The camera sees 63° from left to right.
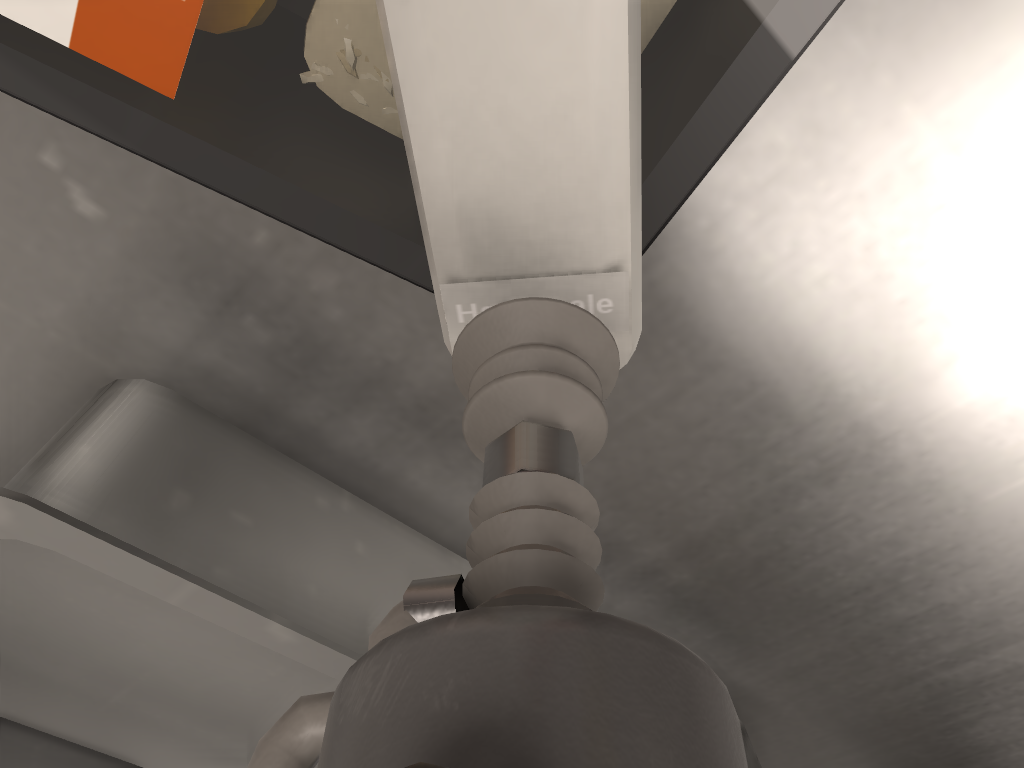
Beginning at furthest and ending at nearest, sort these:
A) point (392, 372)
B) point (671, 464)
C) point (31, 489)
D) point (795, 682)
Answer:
point (795, 682) > point (671, 464) > point (392, 372) > point (31, 489)

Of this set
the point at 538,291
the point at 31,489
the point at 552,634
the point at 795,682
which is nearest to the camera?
the point at 552,634

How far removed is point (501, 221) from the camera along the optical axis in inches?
5.08

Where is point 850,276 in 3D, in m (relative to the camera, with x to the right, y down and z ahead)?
(0.083, -0.026, 0.205)

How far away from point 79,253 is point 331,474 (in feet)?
0.309

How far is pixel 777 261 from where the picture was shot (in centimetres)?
20.3

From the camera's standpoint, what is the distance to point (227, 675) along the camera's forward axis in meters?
0.337

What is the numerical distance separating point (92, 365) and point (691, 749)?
214mm

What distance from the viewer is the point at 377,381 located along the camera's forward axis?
23.2 centimetres

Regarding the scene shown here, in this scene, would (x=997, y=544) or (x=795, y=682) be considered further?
(x=795, y=682)

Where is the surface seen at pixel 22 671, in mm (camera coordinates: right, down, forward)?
(-198, 117, 340)

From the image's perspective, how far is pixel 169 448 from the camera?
0.221m

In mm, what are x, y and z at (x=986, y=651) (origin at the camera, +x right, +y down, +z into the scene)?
(177, 100, 312)

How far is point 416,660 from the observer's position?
0.228ft

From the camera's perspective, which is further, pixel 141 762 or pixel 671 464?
pixel 141 762

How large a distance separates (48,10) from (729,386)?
175mm

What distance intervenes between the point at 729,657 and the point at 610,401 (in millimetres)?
142

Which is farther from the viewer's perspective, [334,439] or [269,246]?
[334,439]

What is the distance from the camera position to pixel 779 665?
1.058 ft

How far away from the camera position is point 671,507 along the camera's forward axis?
0.264 metres

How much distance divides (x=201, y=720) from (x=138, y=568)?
0.701 ft

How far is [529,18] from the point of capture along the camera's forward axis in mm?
109

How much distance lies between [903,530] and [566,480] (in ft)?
0.687
